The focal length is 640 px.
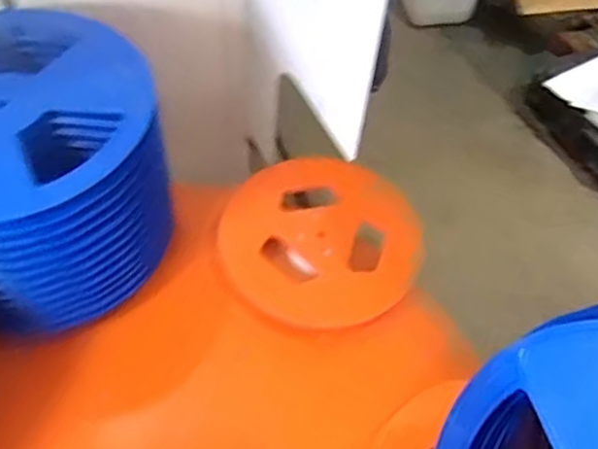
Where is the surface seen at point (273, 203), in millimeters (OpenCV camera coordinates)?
(-36, -29, 898)

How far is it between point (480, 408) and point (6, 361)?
1.964 ft

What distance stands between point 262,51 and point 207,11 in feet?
0.371

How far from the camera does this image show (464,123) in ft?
5.799

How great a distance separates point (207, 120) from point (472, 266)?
0.832 m

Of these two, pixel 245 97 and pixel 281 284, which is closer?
pixel 281 284

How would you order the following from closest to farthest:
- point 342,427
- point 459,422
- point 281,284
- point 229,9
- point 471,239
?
1. point 459,422
2. point 342,427
3. point 281,284
4. point 229,9
5. point 471,239

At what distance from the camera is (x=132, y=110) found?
26.80 inches

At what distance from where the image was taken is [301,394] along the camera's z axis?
30.28 inches

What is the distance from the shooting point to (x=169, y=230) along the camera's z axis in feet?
2.752

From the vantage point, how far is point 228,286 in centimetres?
81.8

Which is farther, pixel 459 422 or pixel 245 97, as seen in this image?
pixel 245 97

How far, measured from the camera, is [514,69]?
1.862 metres

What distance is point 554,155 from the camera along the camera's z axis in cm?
171.3

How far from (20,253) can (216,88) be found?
1.722 feet

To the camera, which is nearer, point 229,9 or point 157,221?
point 157,221

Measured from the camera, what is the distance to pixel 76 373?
2.600 ft

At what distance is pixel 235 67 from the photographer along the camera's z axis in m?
1.069

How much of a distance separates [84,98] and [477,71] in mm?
1466

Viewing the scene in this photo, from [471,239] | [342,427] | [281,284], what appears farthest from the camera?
[471,239]

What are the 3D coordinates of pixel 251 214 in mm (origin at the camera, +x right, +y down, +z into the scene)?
(-65, -14, 881)

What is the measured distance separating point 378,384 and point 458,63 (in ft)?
4.514

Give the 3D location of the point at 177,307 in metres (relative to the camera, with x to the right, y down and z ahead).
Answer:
(-0.154, 0.105, 0.810)
